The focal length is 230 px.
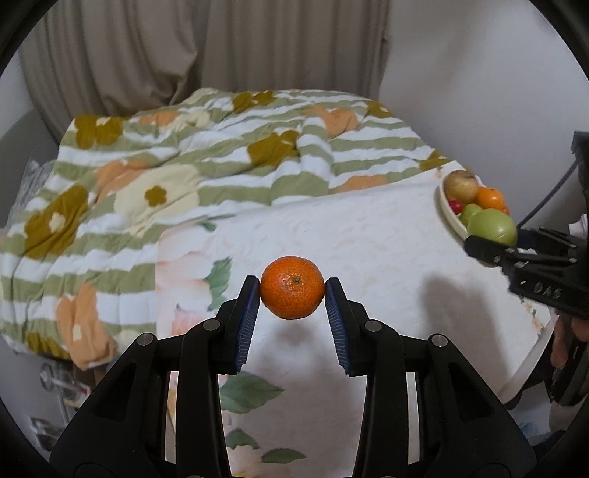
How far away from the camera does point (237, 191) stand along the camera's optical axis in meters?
0.601

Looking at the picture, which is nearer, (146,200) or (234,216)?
(234,216)

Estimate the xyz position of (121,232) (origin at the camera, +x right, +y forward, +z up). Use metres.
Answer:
(-0.480, 0.502, -0.023)

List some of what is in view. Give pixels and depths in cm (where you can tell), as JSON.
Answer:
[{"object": "apple", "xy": [491, 225]}, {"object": "flowered table cloth", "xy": [368, 235], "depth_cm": 31.2}, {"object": "small orange mandarin", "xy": [293, 287], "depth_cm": 11.0}, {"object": "fruit bowl", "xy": [447, 211], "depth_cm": 31.7}]

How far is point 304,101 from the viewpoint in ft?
3.151

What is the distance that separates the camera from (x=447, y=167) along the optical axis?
441 millimetres

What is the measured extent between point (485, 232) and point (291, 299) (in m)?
0.169

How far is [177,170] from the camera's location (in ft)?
1.929

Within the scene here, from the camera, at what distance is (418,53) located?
0.795 m

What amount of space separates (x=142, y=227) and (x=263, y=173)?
0.384 metres

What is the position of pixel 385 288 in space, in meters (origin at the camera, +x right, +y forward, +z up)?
(0.117, 0.261, -0.080)

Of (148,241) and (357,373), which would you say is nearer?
(357,373)

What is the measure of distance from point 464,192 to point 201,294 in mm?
443

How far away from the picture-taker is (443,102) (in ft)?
2.618

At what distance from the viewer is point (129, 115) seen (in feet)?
2.916

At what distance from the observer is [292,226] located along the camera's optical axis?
12.36 inches

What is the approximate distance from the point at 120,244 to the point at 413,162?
0.930 m

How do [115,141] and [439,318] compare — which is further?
[115,141]
